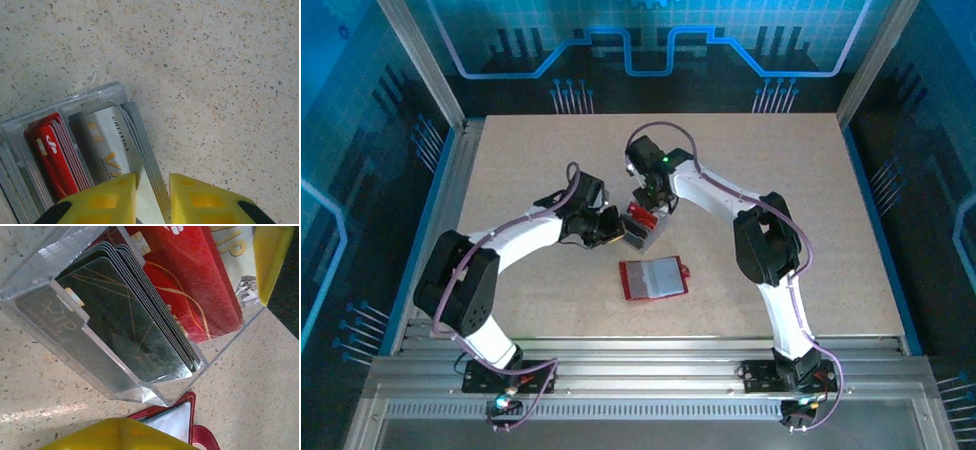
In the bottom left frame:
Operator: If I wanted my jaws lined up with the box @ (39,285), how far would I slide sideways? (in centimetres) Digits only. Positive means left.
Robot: 3.1
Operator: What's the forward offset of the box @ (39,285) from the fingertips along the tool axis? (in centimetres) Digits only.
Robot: 2.6
